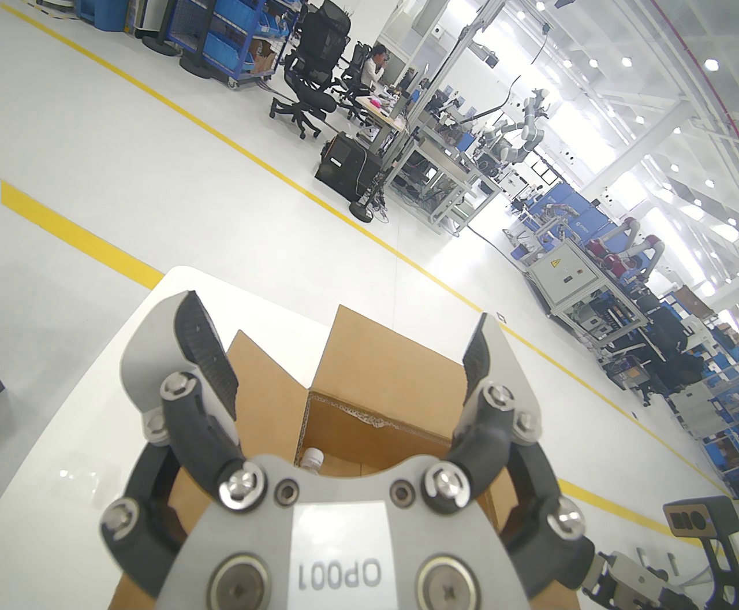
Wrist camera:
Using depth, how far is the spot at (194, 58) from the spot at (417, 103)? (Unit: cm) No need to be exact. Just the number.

250

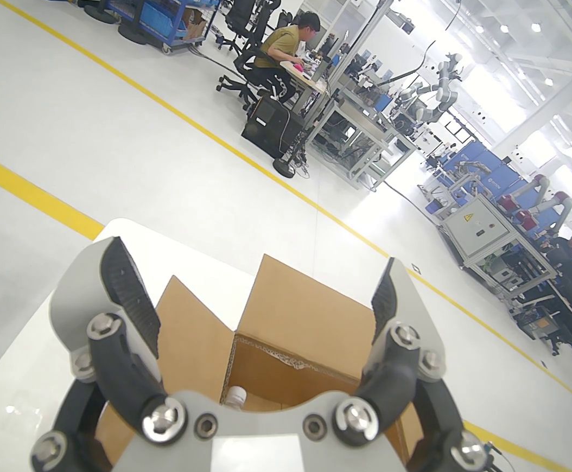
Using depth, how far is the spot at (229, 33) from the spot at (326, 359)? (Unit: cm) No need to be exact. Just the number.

587

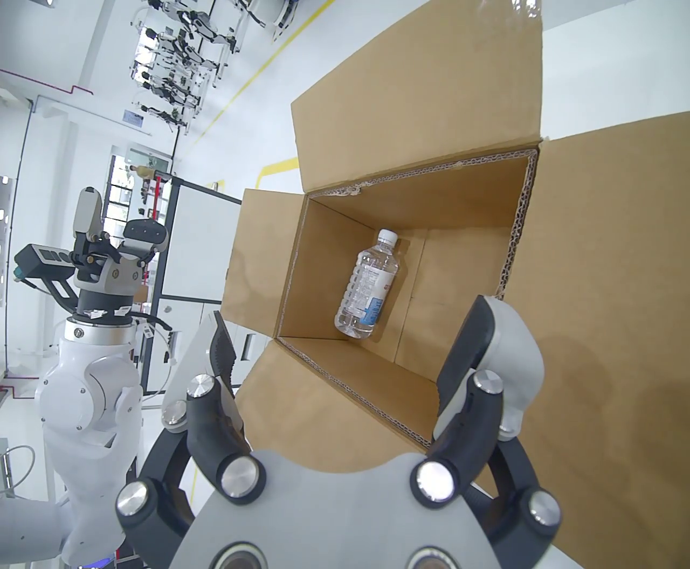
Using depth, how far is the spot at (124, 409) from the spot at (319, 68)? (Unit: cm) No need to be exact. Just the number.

280

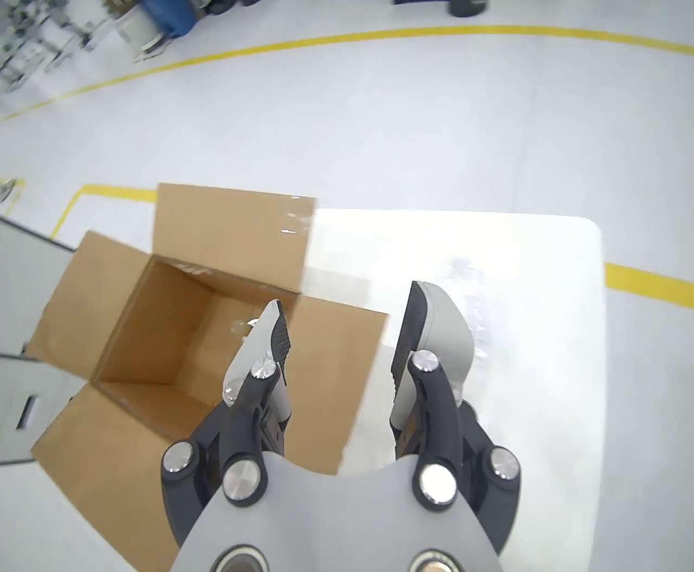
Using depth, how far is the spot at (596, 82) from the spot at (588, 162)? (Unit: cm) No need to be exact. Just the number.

54

